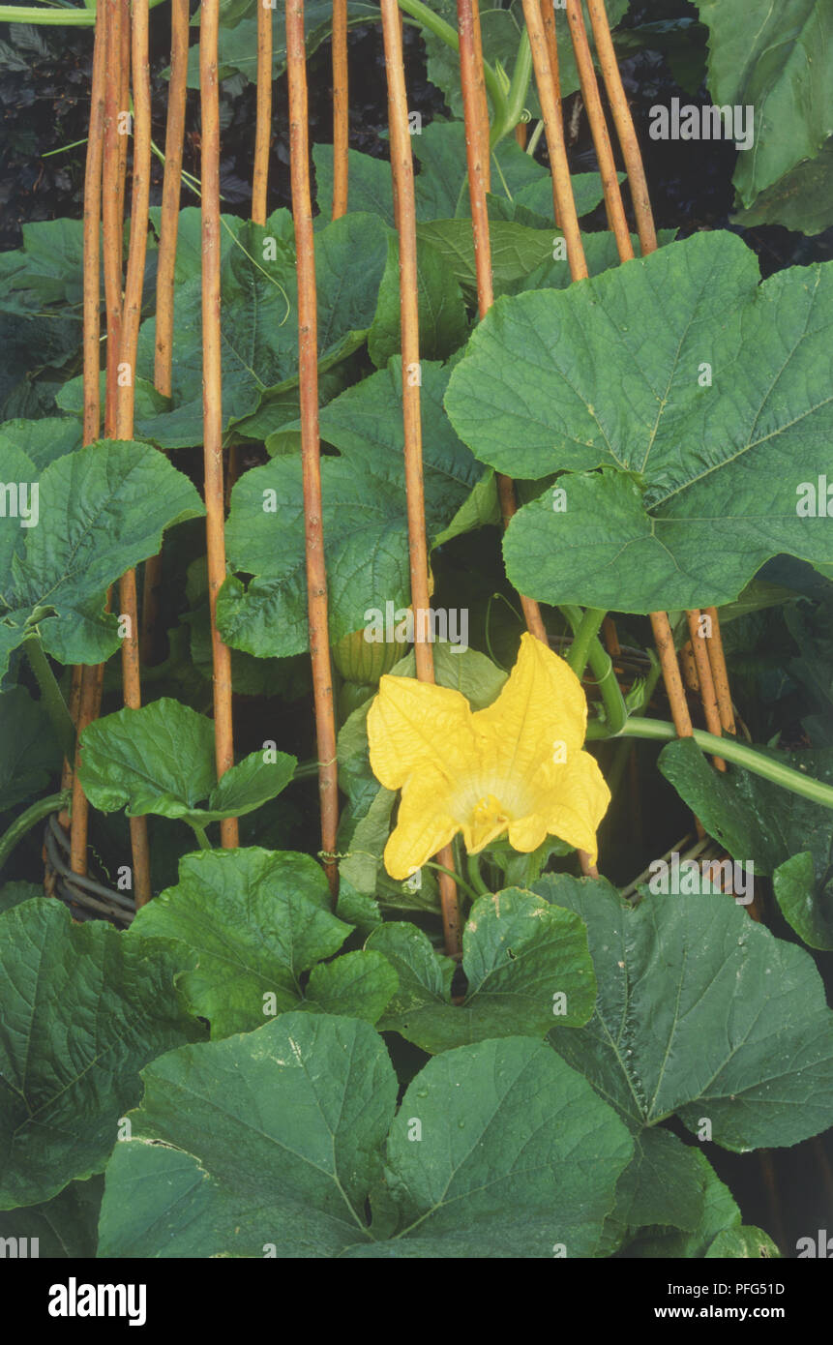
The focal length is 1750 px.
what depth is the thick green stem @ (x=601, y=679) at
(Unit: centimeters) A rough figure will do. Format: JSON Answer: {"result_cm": 116}
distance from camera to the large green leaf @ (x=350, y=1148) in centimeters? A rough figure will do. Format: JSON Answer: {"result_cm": 103}
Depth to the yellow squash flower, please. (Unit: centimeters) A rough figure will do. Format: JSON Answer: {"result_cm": 112}
